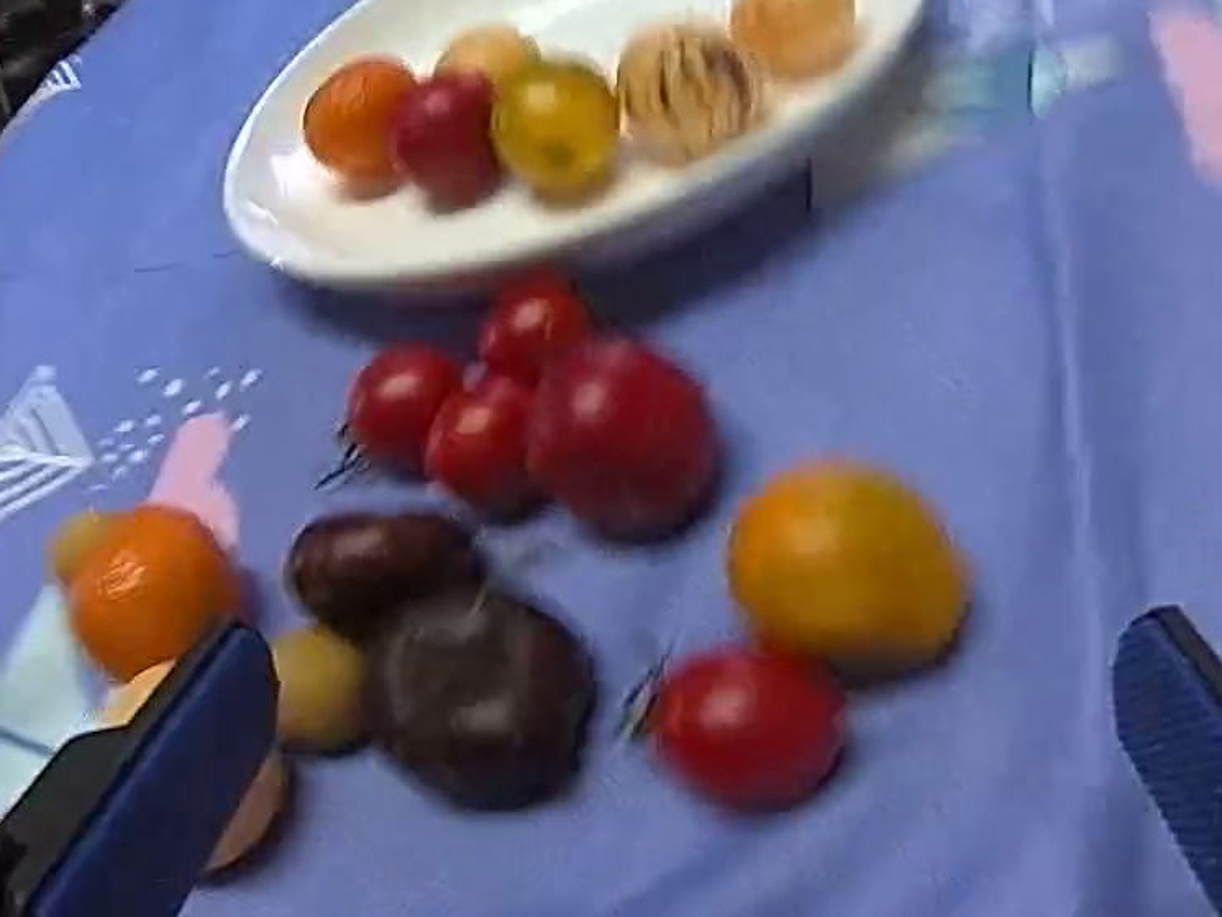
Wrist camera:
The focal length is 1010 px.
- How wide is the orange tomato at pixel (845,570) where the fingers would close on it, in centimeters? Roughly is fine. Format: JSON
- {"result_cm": 4}
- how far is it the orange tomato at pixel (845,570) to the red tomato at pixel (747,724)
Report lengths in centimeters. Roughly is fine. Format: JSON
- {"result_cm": 3}
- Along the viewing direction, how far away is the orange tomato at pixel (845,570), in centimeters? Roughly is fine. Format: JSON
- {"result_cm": 16}
